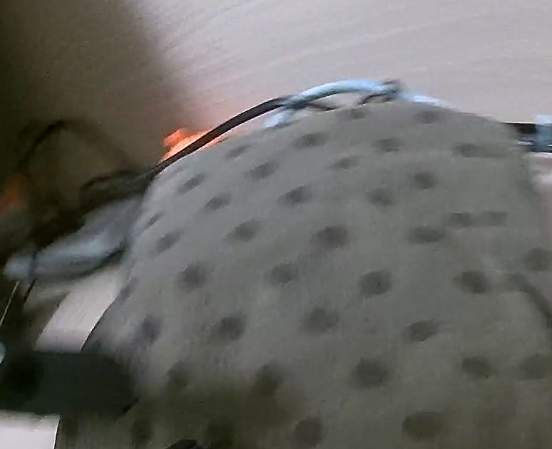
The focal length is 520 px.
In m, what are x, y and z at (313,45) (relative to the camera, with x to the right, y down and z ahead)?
(0.020, -0.115, 0.331)

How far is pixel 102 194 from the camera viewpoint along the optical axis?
465 mm

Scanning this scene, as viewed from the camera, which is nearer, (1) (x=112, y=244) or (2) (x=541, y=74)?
(2) (x=541, y=74)

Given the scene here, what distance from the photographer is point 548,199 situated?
26.3 cm

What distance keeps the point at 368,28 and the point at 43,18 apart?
0.869 feet

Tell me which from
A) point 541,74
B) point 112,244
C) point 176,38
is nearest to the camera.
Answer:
point 541,74

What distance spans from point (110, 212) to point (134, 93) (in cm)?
10.9

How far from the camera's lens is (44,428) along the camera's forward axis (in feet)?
0.969

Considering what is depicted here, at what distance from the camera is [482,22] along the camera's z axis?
11.01 inches

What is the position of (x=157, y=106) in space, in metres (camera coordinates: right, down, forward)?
(-0.094, -0.093, 0.405)

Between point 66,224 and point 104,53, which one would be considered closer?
point 104,53

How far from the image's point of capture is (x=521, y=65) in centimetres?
28.3

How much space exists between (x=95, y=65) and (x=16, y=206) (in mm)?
139

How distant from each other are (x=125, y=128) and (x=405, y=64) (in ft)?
0.763

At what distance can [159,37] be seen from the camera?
368 mm

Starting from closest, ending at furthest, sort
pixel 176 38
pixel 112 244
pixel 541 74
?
pixel 541 74 → pixel 176 38 → pixel 112 244

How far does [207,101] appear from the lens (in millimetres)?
386

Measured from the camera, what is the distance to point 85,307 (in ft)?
1.312

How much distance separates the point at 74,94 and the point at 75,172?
0.081 m

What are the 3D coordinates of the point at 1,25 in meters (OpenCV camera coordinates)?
(-0.248, -0.183, 0.407)

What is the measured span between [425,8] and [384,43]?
0.035m

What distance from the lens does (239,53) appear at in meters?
0.354

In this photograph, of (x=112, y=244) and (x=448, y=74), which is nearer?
(x=448, y=74)
